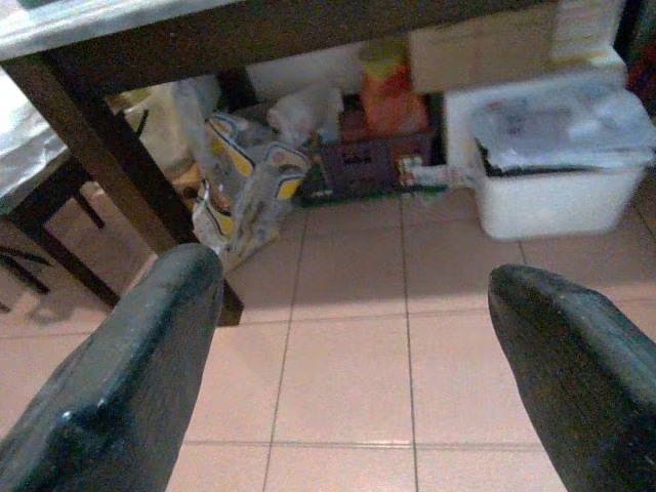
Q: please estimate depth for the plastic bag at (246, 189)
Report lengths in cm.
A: 103.6
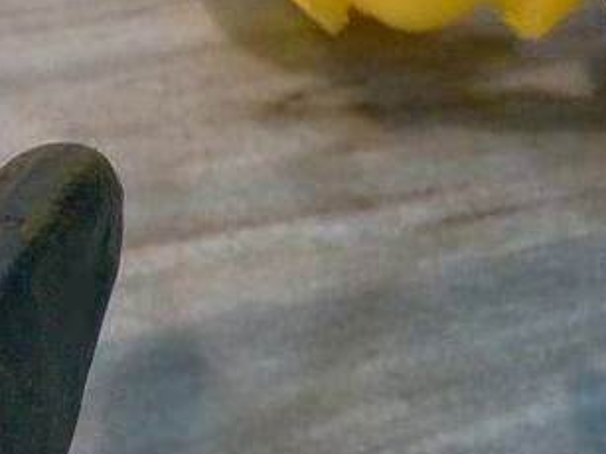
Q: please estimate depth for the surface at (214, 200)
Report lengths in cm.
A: 17.3
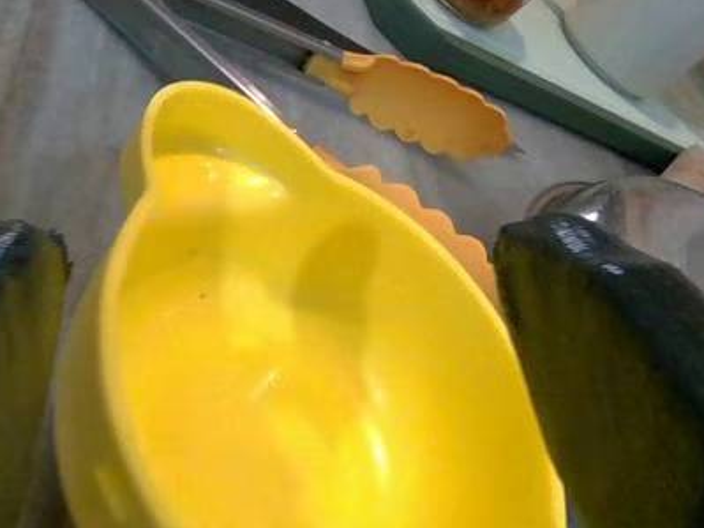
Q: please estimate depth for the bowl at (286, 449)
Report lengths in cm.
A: 17.7
